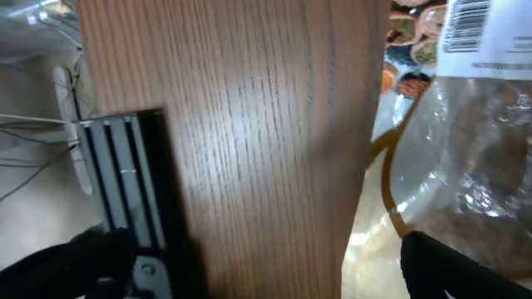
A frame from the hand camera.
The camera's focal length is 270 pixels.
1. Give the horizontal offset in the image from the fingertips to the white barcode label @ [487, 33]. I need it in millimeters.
101mm to the right
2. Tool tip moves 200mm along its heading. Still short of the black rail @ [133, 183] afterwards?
no
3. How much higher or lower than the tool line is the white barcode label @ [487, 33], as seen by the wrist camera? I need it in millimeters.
66mm up
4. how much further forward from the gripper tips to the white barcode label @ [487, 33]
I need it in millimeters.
~62mm
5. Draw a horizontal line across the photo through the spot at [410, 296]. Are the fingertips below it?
no
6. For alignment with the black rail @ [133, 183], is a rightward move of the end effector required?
no
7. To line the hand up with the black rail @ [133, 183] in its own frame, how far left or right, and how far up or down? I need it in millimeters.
98mm to the left / 37mm down
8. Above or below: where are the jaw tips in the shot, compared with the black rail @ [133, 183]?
below
